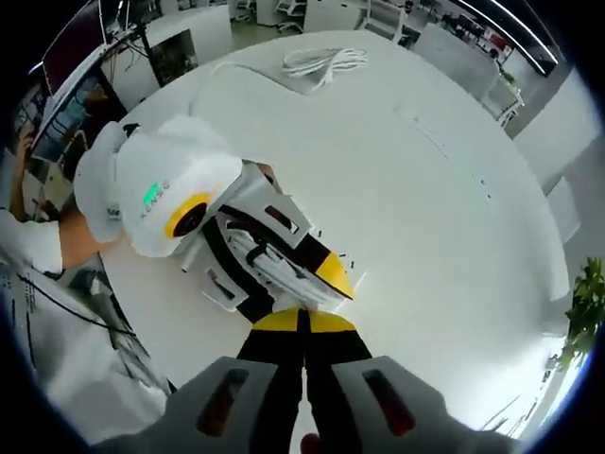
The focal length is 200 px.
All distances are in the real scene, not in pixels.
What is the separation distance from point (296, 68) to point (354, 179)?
25.6 centimetres

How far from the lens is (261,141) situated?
26.3 cm

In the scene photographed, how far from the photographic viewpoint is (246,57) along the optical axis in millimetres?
360

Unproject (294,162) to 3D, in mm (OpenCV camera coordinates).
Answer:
(-13, -82, 255)

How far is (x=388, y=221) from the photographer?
9.37 inches

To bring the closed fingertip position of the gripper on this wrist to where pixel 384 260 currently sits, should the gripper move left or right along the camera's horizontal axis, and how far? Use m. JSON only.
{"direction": "right", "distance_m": 0.083}

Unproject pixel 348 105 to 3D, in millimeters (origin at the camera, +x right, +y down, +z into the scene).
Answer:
(80, -215, 309)

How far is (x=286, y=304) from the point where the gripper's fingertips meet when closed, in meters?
0.028

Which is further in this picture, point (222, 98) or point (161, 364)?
point (222, 98)

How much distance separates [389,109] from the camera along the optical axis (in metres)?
0.321

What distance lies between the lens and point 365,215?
23.8cm

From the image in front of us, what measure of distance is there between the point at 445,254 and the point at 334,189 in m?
0.185

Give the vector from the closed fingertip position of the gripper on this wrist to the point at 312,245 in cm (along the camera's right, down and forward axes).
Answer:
(-0.5, -4.0, 1.4)

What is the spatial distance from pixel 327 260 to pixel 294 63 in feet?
1.261

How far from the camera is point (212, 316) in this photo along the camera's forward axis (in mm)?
184

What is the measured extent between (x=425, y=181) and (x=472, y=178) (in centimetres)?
15.1

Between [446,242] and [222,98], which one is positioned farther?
[222,98]

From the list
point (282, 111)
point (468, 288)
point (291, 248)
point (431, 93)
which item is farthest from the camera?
point (431, 93)

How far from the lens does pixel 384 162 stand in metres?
0.270

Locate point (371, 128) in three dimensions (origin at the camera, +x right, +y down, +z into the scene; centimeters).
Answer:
(11.1, -16.0, 29.3)

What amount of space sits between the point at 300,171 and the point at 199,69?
423 millimetres

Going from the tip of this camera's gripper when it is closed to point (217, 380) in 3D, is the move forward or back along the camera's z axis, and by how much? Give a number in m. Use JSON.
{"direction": "back", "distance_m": 0.082}

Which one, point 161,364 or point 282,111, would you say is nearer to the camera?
point 161,364

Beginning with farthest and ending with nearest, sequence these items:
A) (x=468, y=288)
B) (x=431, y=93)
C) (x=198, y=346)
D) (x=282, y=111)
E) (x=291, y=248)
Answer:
(x=431, y=93) > (x=282, y=111) > (x=468, y=288) > (x=198, y=346) > (x=291, y=248)

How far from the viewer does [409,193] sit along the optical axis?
0.256 metres

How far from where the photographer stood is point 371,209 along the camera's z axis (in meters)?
0.241

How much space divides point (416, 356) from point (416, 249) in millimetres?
142
